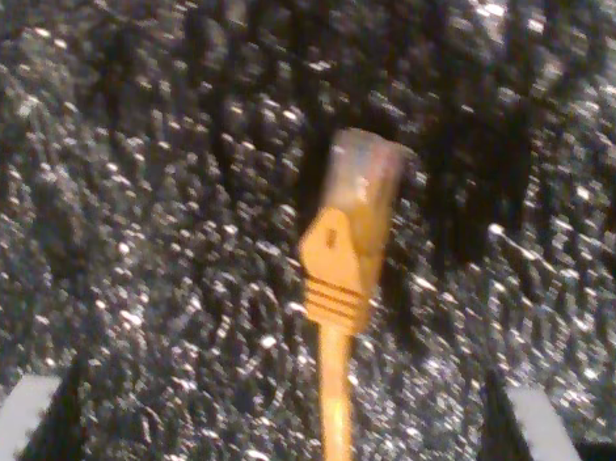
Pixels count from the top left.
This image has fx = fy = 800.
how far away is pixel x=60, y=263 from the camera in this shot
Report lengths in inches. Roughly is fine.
Depth: 6 in.
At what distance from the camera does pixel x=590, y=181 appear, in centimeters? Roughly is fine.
Looks like 15 cm.
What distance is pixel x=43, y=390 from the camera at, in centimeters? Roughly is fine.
It's roughly 11 cm from the lens.
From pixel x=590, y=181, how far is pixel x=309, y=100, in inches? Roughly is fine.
That's roughly 2 in.
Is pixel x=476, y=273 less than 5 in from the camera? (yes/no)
No.
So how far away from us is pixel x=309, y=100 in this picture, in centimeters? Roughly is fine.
Roughly 14 cm from the viewpoint.
